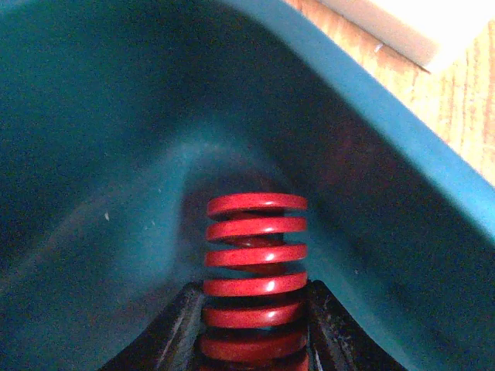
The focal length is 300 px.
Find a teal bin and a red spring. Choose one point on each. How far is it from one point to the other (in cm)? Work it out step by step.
Teal bin: pixel (145, 110), depth: about 9.1 cm
Red spring: pixel (260, 334), depth: about 7.7 cm
Difference in the image plane: about 7.0 cm
Depth difference = 9.1 - 7.7 = 1.4 cm
Straight-line distance = sqrt(difference in the image plane^2 + depth difference^2) = sqrt(7.0^2 + 1.4^2) = 7.1 cm
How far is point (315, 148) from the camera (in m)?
0.066
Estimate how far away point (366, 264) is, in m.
0.089
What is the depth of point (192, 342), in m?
0.074
